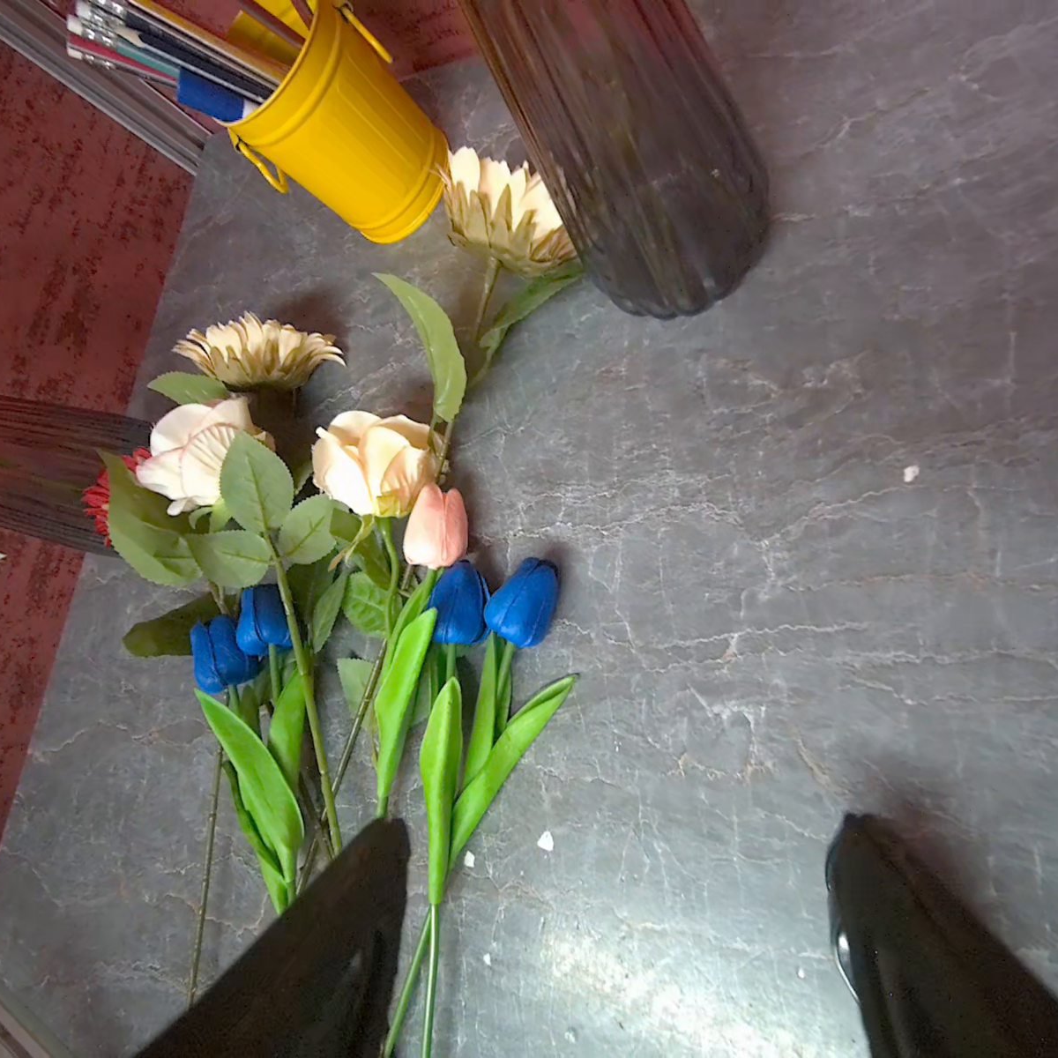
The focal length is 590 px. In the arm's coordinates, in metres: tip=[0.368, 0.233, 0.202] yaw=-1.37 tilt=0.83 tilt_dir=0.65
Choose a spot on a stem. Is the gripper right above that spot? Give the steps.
Stem: pixel (421, 949)
Going straight down, the gripper lands at: (804, 752)
Gap right in the picture ≈ -0.202 m
Gap up in the picture ≈ -0.100 m
Picture right, in the arm's axes = (cos(yaw), sin(yaw)) = (cos(-1.37), sin(-1.37)) = (0.199, -0.980)
Picture up, in the arm's axes = (-sin(yaw), cos(yaw)) = (0.980, 0.199)
Move = gap right · picture right + gap up · picture up = -0.202 · (0.199, -0.980) + (-0.100) · (0.980, 0.199) = (-0.138, 0.178) m
Goal = tip + move = (0.368, 0.233) + (-0.138, 0.178) = (0.230, 0.411) m
Length of the move = √((-0.138)² + 0.178²) = 0.225 m
Lined up (within 0.02 m)? 0.225 ≥ 0.02, so no
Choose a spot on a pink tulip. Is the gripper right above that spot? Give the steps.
Pink tulip: pixel (433, 545)
Going straight down, the gripper lands at: (804, 752)
Gap right in the picture ≈ -0.187 m
Gap up in the picture ≈ 0.097 m
Picture right, in the arm's axes = (cos(yaw), sin(yaw)) = (cos(-1.37), sin(-1.37)) = (0.199, -0.980)
Picture up, in the arm's axes = (-sin(yaw), cos(yaw)) = (0.980, 0.199)
Move = gap right · picture right + gap up · picture up = -0.187 · (0.199, -0.980) + 0.097 · (0.980, 0.199) = (0.058, 0.203) m
Goal = tip + move = (0.368, 0.233) + (0.058, 0.203) = (0.426, 0.436) m
Length of the move = √(0.058² + 0.203²) = 0.211 m
Lined up (within 0.02 m)? 0.211 ≥ 0.02, so no
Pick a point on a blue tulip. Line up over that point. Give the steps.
Blue tulip: pixel (521, 607)
Going straight down, the gripper lands at: (804, 752)
Gap right in the picture ≈ -0.128 m
Gap up in the picture ≈ 0.062 m
Picture right, in the arm's axes = (cos(yaw), sin(yaw)) = (cos(-1.37), sin(-1.37)) = (0.199, -0.980)
Picture up, in the arm's axes = (-sin(yaw), cos(yaw)) = (0.980, 0.199)
Move = gap right · picture right + gap up · picture up = -0.128 · (0.199, -0.980) + 0.062 · (0.980, 0.199) = (0.035, 0.138) m
Goal = tip + move = (0.368, 0.233) + (0.035, 0.138) = (0.403, 0.371) m
Length of the move = √(0.035² + 0.138²) = 0.142 m
Lined up before moving (within 0.02 m)? 0.142 ≥ 0.02, so no
